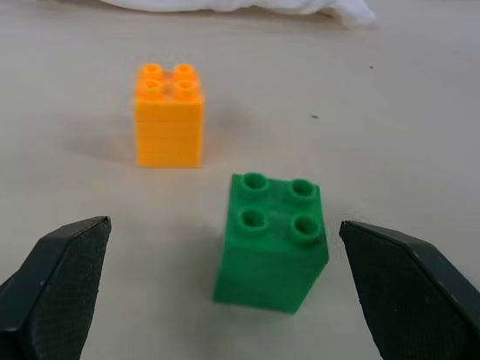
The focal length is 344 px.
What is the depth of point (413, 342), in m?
0.068
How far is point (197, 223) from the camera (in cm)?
14.5
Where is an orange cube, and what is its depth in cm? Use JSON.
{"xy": [170, 113], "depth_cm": 15.9}
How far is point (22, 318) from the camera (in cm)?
5.6
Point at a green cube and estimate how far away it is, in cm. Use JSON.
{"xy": [272, 242], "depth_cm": 10.4}
